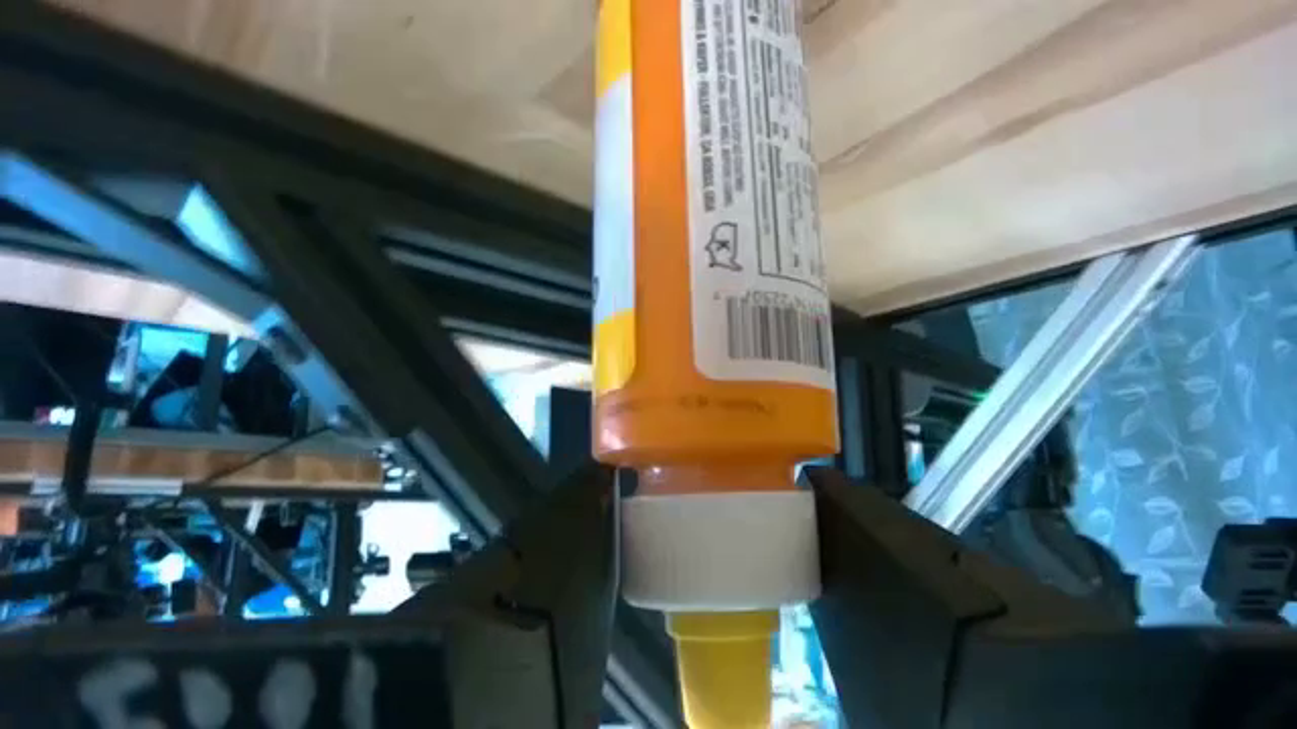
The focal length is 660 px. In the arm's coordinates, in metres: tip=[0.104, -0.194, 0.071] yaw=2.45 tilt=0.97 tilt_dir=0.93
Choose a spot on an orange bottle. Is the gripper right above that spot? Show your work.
Orange bottle: at (710, 223)
Spot straight below the gripper: (669, 73)
Gap right in the image ≈ 0.001 m
Gap up in the image ≈ 0.029 m (as if seen from straight overhead; perspective puts the point's pixel below the landing spot)
Image right, in the arm's axes = (cos(yaw), sin(yaw)) = (cos(2.45), sin(2.45)) = (-0.770, 0.638)
Image up, in the arm's axes = (-sin(yaw), cos(yaw)) = (-0.638, -0.770)
Move = gap right × image right + gap up × image up = 0.001 × (-0.770, 0.638) + 0.029 × (-0.638, -0.770) = (-0.019, -0.022) m
Target = tip + move = (0.104, -0.194) + (-0.019, -0.022) = (0.085, -0.216) m
Distance to move = √((-0.019)² + (-0.022)²) = 0.029 m
Lined up (within 0.02 m)? 0.029 ≥ 0.02, so no
